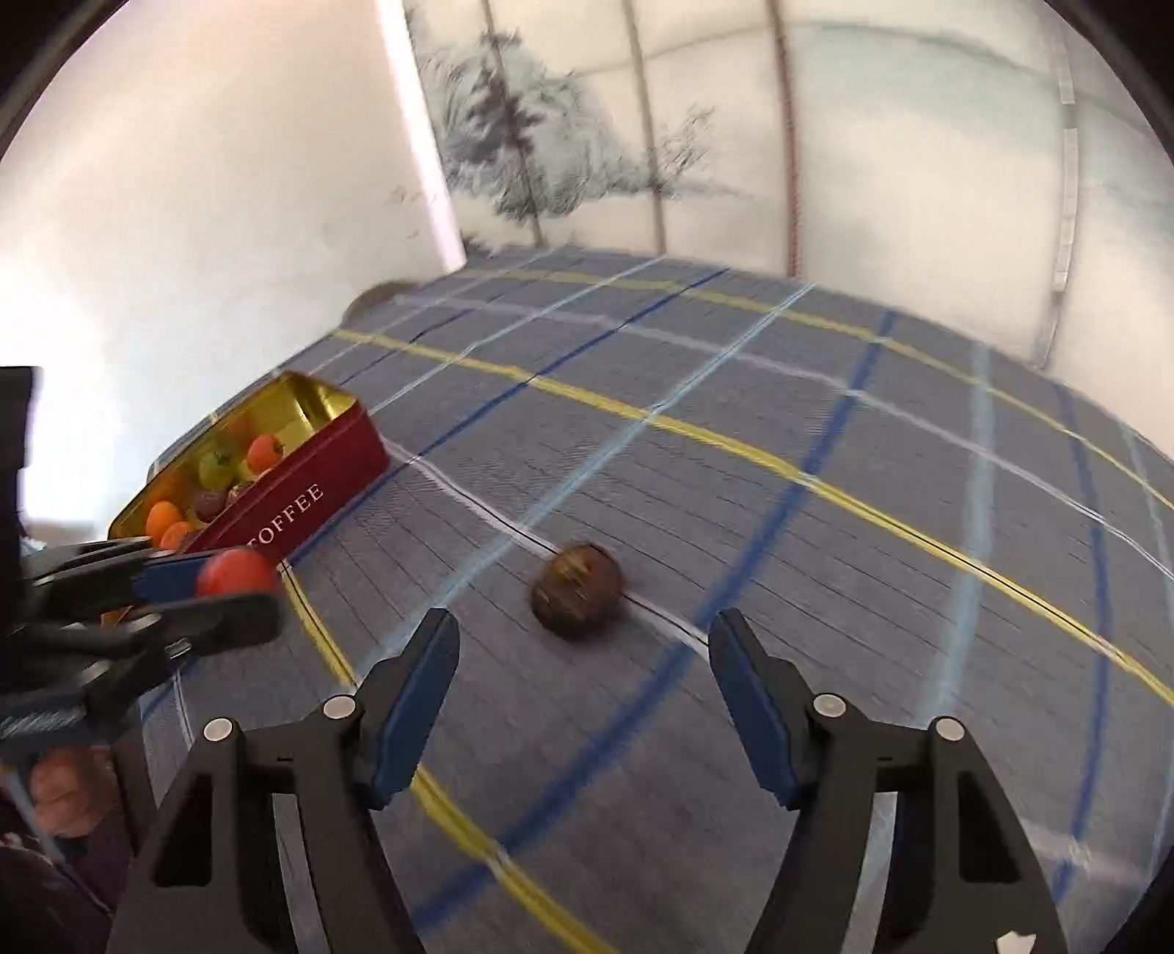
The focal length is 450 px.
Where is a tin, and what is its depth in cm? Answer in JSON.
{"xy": [294, 500], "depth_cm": 22.8}
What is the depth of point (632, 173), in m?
0.96
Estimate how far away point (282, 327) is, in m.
1.34
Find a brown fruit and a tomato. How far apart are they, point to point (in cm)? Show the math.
Brown fruit: pixel (578, 591), depth ≈ 16.4 cm
Tomato: pixel (236, 572), depth ≈ 11.4 cm
Gap in the image plane ≈ 11.2 cm
Depth gap = 16.4 - 11.4 = 5.0 cm
Total distance = √(gap in the image plane² + depth gap²) = √(11.2² + 5.0²) = 12.3 cm
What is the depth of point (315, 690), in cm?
16.5
